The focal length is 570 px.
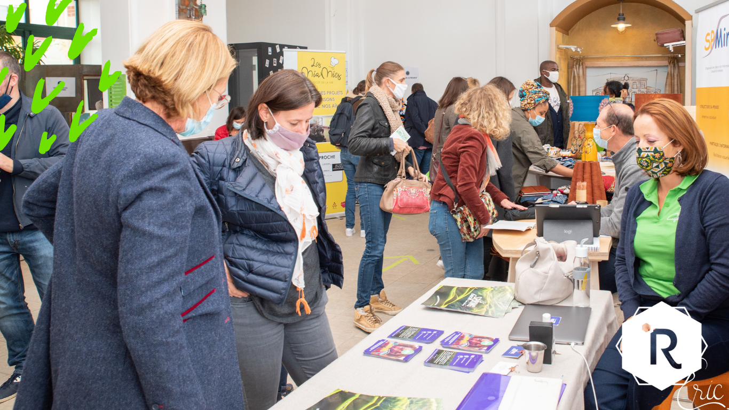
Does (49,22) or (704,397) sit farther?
(704,397)

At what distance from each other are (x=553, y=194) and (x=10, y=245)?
3.69 m

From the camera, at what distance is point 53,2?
4.96 ft

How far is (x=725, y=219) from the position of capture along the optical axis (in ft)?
6.53

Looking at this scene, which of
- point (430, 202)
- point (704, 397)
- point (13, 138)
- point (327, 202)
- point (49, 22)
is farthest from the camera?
point (327, 202)

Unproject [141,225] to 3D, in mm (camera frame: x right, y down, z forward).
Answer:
(-417, 38, 1075)

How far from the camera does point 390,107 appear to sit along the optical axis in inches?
147

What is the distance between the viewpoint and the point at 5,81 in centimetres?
265

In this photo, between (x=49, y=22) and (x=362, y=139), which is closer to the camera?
(x=49, y=22)

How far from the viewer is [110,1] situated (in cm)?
516

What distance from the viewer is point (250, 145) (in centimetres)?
193

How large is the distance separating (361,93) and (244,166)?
6014 millimetres

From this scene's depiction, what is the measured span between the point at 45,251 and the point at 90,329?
2118 millimetres

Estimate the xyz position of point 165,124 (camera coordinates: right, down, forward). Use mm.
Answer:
(-423, -172, 1219)

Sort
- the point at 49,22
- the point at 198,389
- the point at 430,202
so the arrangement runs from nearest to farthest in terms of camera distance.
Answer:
1. the point at 198,389
2. the point at 49,22
3. the point at 430,202

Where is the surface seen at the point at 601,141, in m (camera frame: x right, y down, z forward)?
(1.52, -0.41, 3.70)

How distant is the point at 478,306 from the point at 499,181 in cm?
200

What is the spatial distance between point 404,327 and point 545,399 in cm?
66

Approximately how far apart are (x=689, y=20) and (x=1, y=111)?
309 inches

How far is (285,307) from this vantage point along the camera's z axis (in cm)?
191

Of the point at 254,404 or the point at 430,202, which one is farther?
the point at 430,202

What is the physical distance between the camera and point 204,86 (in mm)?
1238

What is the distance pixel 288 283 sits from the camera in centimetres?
184
